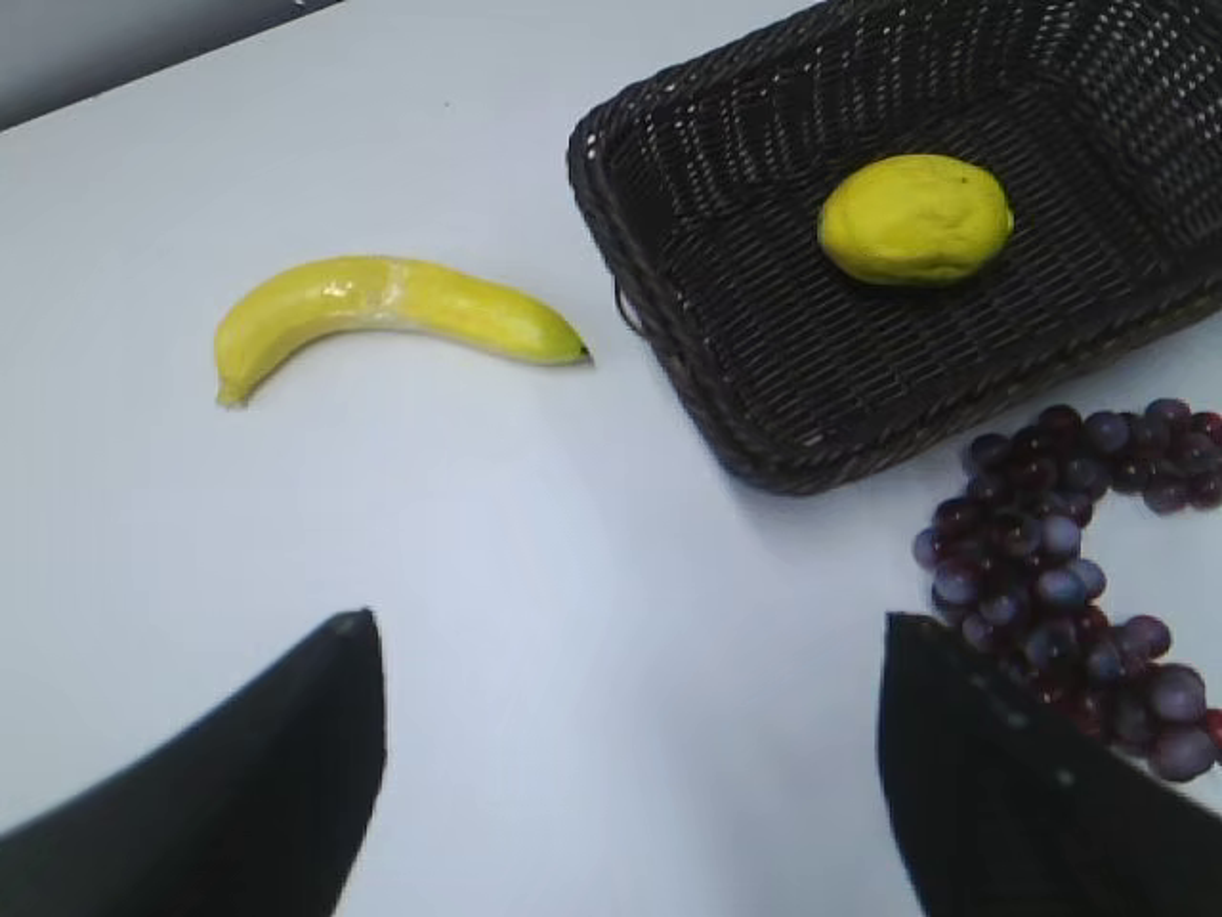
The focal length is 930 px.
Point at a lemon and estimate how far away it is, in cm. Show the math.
Pixel: (917, 220)
Edges: (818, 219), (1012, 219)
Apparent size = 1012 - 818 = 194 px
True size ≈ 8.8 cm
Depth = focal length * true size / apparent size = 930 * 8.8 / 194 = 42.2 cm
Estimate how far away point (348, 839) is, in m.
0.107
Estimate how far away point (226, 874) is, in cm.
7.6
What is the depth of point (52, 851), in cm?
6.8
